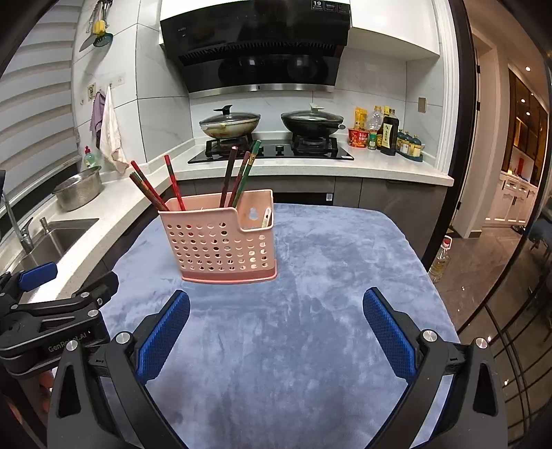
How far away from the viewer does the surface at (213, 404) sit?
[A] 36.7 cm
[B] 10.2 cm
[C] 19.3 cm
[C] 19.3 cm
Find the real distance, not the image one, between the surface at (213, 404) and the surface at (339, 407).
[A] 5.7 cm
[B] 15.5 cm
[C] 25.6 cm
[D] 9.4 cm
[B] 15.5 cm
Say the depth of the surface at (247, 197).
[A] 56.8 cm
[B] 90.3 cm
[C] 35.8 cm
[C] 35.8 cm
camera to the surface at (339, 407) distance pls
[A] 71.9 cm
[B] 18.4 cm
[C] 36.3 cm
[B] 18.4 cm
How far from the camera would you say the surface at (254, 268) is?
[A] 18.4 cm
[B] 36.4 cm
[B] 36.4 cm
what is distance of the surface at (293, 137) to the camera
[A] 112.5 cm
[B] 70.8 cm
[A] 112.5 cm
The surface at (358, 159) to the surface at (254, 268), how far?
[A] 138.1 cm
[B] 79.2 cm
[B] 79.2 cm
Is the surface at (358, 159) more than 66 cm from where the picture was taken?
[A] Yes
[B] No
[A] Yes
